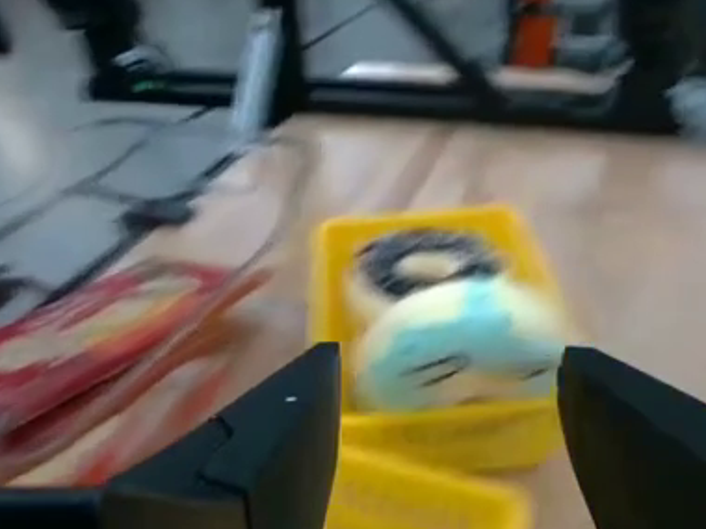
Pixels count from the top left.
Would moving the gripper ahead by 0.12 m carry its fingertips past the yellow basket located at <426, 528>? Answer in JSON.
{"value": true}

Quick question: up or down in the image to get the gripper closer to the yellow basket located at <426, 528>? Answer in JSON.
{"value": "down"}

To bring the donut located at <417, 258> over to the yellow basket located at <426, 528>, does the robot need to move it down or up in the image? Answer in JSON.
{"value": "down"}

